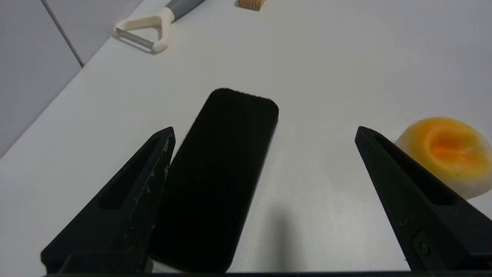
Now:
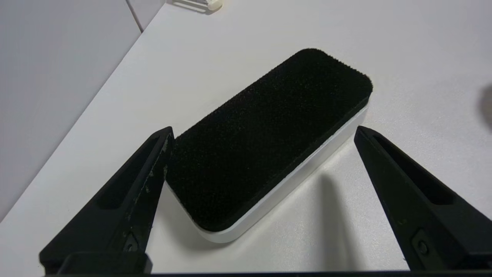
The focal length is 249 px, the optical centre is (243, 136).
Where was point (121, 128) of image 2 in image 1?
[47, 174]
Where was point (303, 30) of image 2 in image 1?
[241, 79]
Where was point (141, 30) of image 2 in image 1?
[81, 65]
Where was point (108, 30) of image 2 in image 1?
[42, 69]
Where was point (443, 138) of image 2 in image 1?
[348, 193]
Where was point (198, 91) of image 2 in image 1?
[134, 137]
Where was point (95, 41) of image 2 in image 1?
[24, 81]
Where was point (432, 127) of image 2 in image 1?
[340, 183]
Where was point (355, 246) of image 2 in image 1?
out of view
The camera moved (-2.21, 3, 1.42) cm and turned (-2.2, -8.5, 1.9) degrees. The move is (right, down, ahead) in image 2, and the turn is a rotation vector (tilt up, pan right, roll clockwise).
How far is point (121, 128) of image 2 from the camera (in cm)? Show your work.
In image 1: (47, 174)
Lens distortion: small
Corrected for the turn = (47, 174) rotated by (2.2, 8.5, -1.9) degrees = (103, 166)
Disparity in y = 166 - 128 = 38 px
Pixels from centre = 166 - 136 = 30 px
Depth = (focal length * move down - pixels from centre * move ahead) / disparity = (249 * 3 - 30 * 1.42) / 38 = (747 - 42.6) / 38 = 704.4 / 38 = 18.5 cm
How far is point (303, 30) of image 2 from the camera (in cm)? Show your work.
In image 1: (241, 79)
Lens distortion: small
Corrected for the turn = (241, 79) rotated by (2.2, 8.5, -1.9) degrees = (276, 68)
Disparity in y = 68 - 30 = 38 px
Pixels from centre = 68 - 136 = -68 px
Depth = (focal length * move down - pixels from centre * move ahead) / disparity = (249 * 3 - (-68) * 1.42) / 38 = (747 - (-96.56)) / 38 = 843.56 / 38 = 22.2 cm
